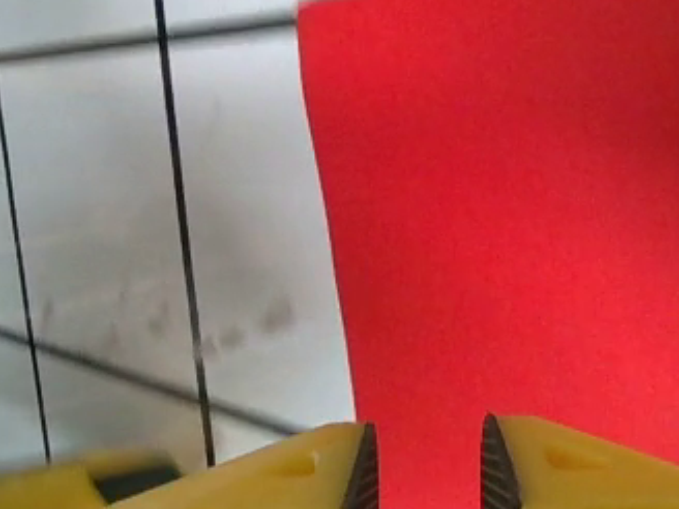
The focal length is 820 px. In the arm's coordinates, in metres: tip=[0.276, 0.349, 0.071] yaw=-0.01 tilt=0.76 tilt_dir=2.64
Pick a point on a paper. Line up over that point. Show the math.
Paper: at (549, 234)
Going straight down, the gripper lands at: (653, 323)
Offset right in the image ≈ -0.020 m
Offset up in the image ≈ 0.013 m
Image right, in the arm's axes = (cos(yaw), sin(yaw)) = (cos(-0.01), sin(-0.01)) = (1.000, -0.010)
Image up, in the arm's axes = (-sin(yaw), cos(yaw)) = (0.010, 1.000)
Move = offset right × image right + offset up × image up = -0.020 × (1.000, -0.010) + 0.013 × (0.010, 1.000) = (-0.020, 0.013) m
New position = tip + move = (0.276, 0.349) + (-0.020, 0.013) = (0.256, 0.362) m
Length of the move = √((-0.020)² + 0.013²) = 0.024 m
Lined up already (within 0.02 m)? 0.024 ≥ 0.02, so no
